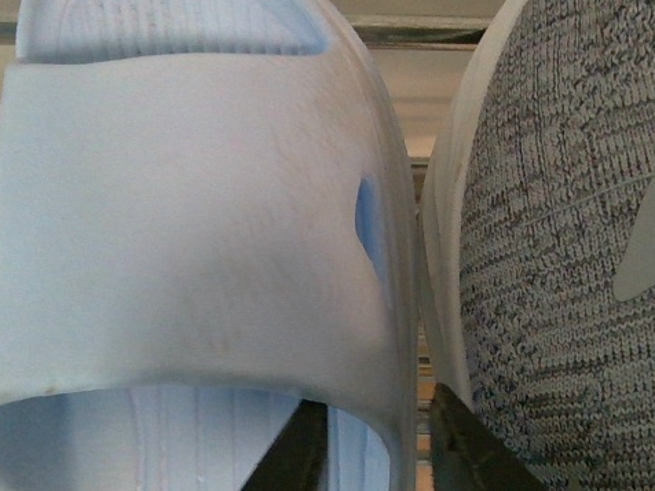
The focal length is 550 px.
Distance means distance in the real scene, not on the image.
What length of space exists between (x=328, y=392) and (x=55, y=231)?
5.4 cm

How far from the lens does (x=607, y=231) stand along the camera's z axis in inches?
3.76

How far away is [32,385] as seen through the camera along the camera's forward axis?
84 millimetres

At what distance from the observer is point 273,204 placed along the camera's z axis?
95 millimetres

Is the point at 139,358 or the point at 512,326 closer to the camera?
the point at 139,358

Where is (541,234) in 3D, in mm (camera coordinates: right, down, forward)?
(41, -2, 104)

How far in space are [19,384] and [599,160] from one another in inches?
4.18

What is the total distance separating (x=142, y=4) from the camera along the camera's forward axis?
0.386ft

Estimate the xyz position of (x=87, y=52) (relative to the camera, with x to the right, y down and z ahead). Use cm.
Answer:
(-5.0, -4.0, 11.6)

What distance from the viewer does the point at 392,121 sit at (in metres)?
0.129

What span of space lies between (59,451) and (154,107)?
82 mm

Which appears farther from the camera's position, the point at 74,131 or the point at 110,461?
the point at 110,461

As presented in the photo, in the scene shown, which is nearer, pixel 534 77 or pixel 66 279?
pixel 66 279

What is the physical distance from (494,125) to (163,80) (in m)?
0.069

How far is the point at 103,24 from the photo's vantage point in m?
0.117

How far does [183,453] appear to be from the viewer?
0.442 ft

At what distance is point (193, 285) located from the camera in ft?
0.286
